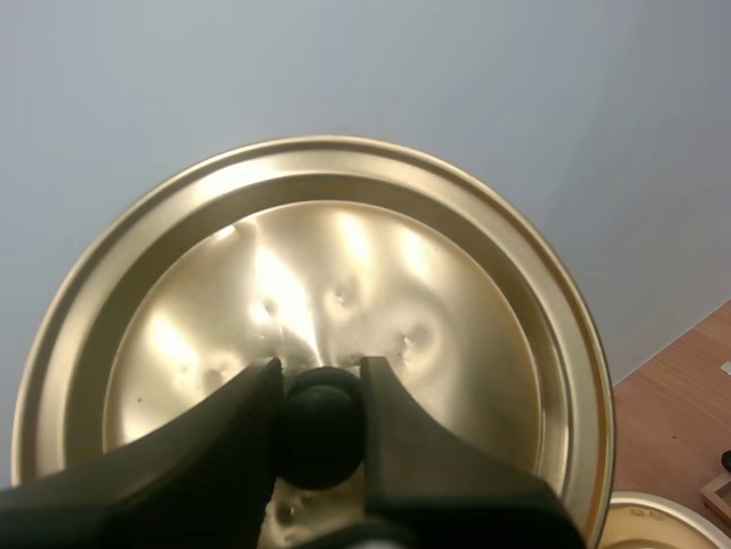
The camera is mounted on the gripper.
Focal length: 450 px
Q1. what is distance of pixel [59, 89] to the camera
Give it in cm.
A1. 29.3 centimeters

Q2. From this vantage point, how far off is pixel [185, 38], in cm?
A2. 29.9 centimeters

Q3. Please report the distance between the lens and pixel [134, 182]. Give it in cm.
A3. 32.5 centimeters

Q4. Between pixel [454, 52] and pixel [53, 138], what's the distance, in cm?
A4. 29.9 centimeters

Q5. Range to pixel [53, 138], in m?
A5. 0.302 meters

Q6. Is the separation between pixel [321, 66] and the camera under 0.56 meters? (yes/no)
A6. Yes

